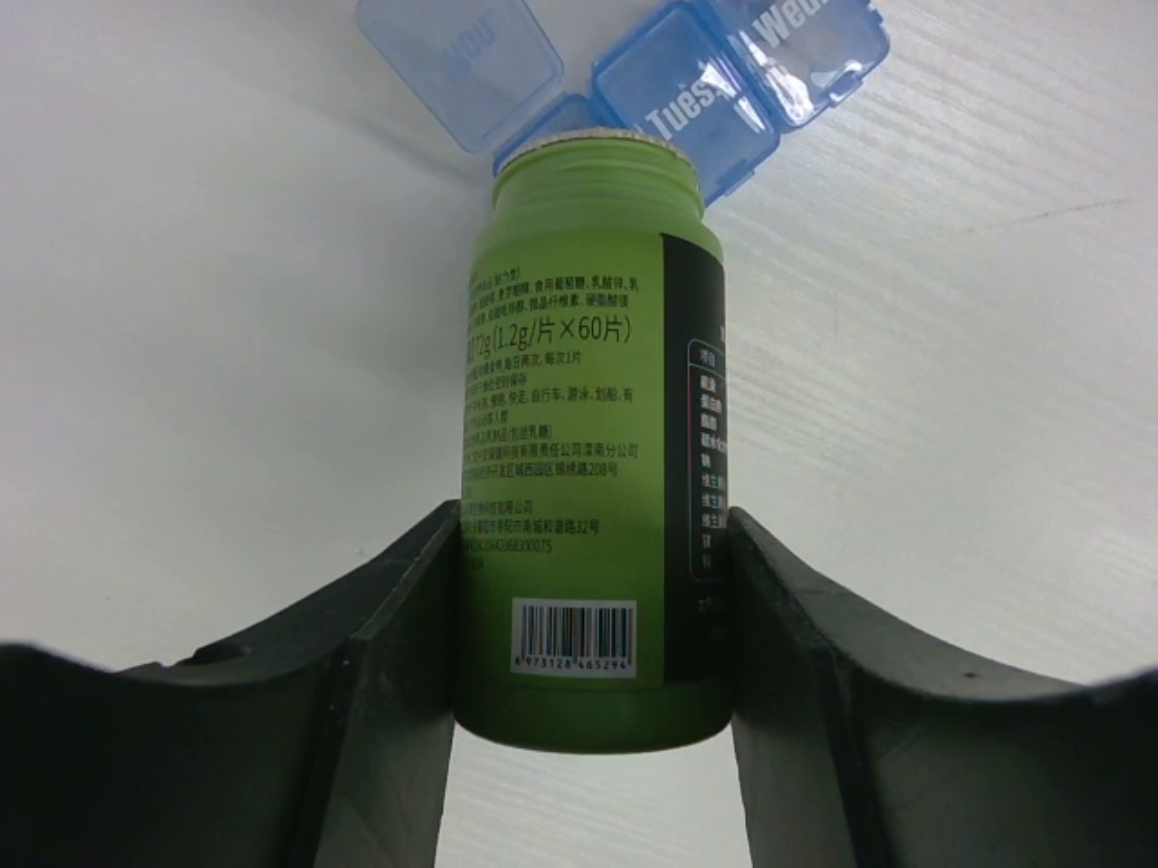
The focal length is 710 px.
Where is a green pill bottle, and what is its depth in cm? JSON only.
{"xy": [597, 615], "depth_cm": 10.1}
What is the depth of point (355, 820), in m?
0.076
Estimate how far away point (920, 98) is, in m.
0.170
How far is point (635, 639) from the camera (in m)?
0.101
